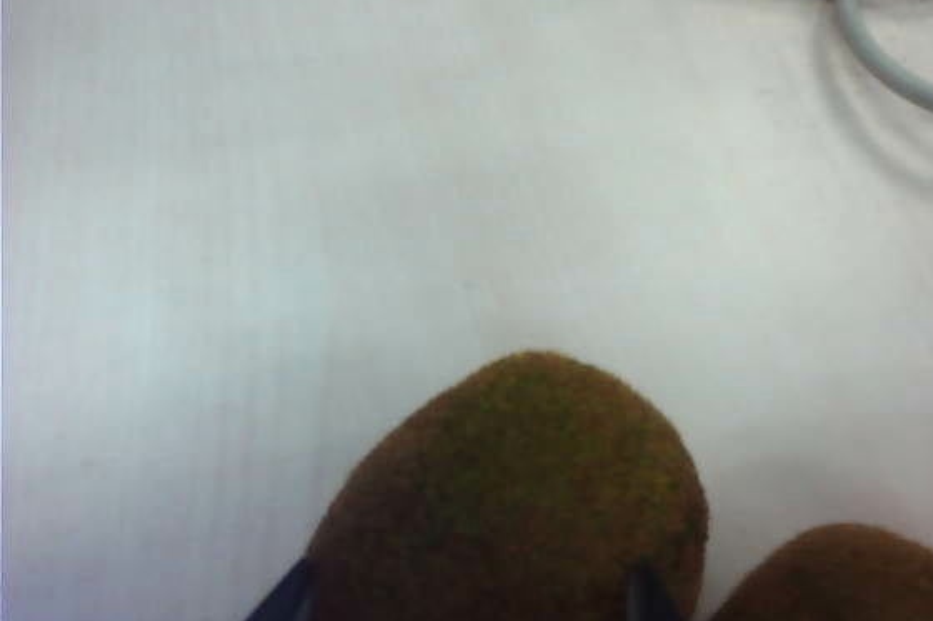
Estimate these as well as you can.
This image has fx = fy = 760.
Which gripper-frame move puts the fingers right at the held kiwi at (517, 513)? Right: 0.006 m, up: 0.008 m and forward: 0.002 m
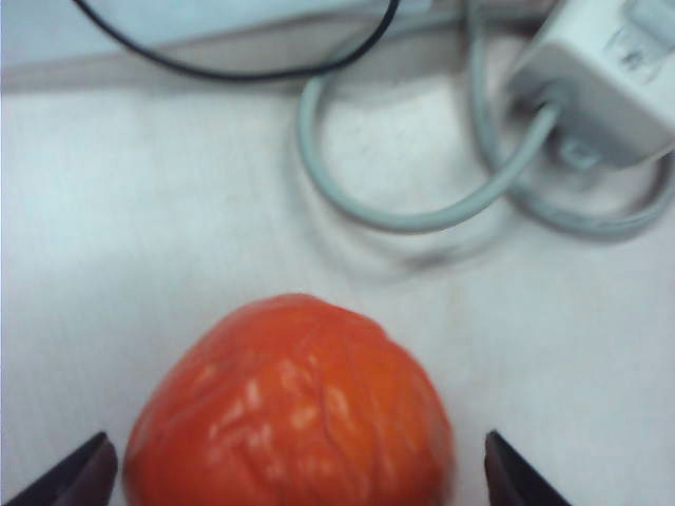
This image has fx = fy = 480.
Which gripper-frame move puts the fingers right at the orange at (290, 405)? Left: 0.001 m, up: 0.011 m and back: 0.002 m
